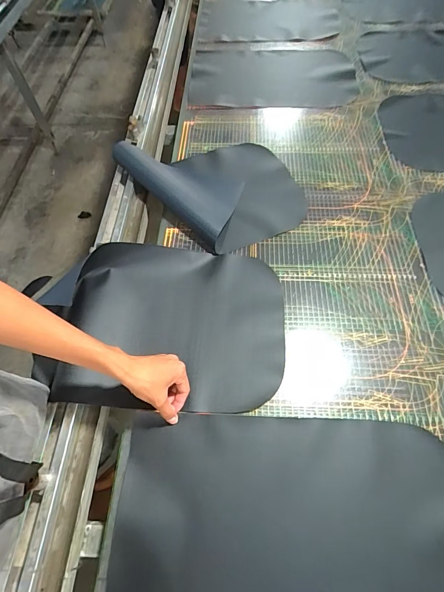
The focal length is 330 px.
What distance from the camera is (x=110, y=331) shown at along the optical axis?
62.9 cm

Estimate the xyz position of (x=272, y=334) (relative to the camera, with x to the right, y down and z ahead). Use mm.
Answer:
(94, 71, 617)

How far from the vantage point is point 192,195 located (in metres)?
0.76

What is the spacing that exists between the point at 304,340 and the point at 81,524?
0.46m

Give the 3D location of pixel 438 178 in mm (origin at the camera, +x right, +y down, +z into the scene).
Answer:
(550, -299, 846)

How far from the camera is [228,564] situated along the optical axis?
46.6 centimetres

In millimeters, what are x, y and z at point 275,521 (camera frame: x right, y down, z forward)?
(78, 330, 489)

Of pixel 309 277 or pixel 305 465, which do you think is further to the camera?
pixel 309 277

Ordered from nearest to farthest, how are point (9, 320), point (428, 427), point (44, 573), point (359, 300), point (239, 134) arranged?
point (9, 320) → point (44, 573) → point (428, 427) → point (359, 300) → point (239, 134)

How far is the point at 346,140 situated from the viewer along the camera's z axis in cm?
93.7

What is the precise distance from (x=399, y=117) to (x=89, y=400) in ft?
3.65

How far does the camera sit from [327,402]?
55.9 centimetres

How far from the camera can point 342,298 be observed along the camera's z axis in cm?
66.0

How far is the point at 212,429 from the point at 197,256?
0.33 meters

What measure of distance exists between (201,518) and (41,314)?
0.37 metres

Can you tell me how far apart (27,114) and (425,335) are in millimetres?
2688

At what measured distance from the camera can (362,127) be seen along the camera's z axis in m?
0.98

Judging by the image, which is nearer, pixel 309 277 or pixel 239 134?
pixel 309 277

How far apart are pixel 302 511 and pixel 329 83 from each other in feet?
3.93

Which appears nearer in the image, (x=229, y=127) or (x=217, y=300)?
(x=217, y=300)

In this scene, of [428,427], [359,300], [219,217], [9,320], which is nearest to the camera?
[9,320]

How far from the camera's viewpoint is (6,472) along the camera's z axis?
37.5 centimetres

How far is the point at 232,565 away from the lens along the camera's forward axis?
0.47m
